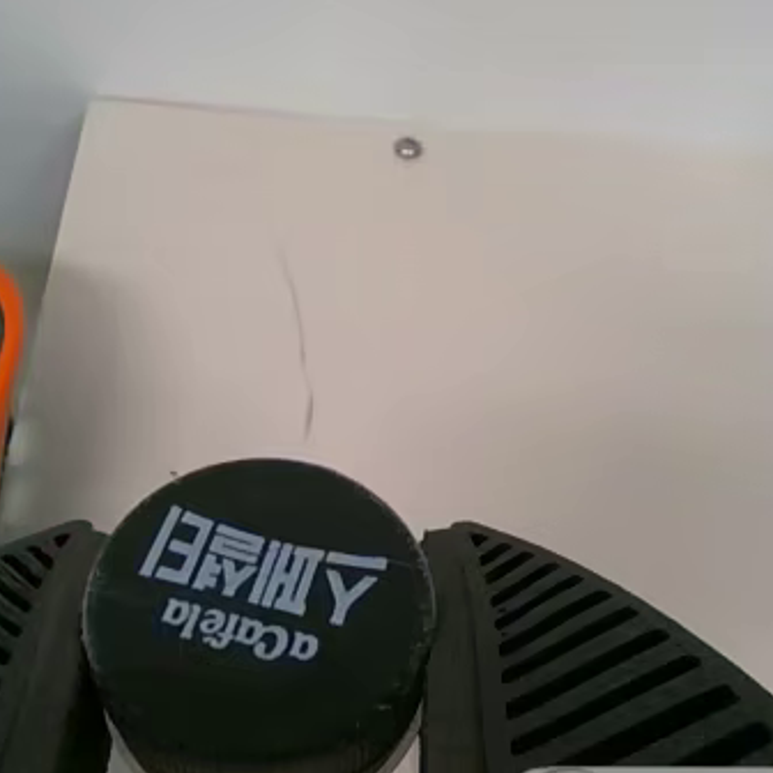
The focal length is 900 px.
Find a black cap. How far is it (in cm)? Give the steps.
Pixel: (261, 594)
Edge pixels: (87, 609), (422, 666)
Span in the image = √((422 − 87)² + (666 − 609)²) = 340 px
Real span ≈ 3.7 cm
Distance from the camera = focal length × real span ÷ span in the image = 900 × 3.7 ÷ 340 = 9.8 cm
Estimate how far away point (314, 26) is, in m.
0.44
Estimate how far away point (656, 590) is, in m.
0.38
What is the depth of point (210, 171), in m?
0.46
